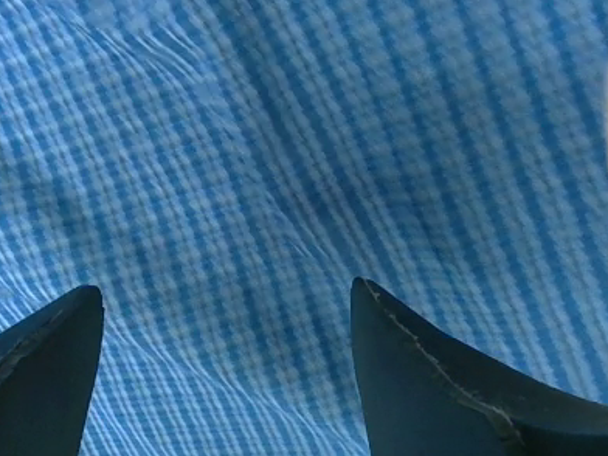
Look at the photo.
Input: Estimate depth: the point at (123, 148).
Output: It's 18.3 cm away.
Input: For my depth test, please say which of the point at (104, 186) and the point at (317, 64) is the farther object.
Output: The point at (104, 186), I'd say.
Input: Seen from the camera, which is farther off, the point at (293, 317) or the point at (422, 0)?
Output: the point at (293, 317)
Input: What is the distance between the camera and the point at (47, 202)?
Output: About 19.2 cm from the camera.
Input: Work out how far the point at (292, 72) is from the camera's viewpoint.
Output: It's roughly 16.1 cm from the lens.
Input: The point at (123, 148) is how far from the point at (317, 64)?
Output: 6.6 cm
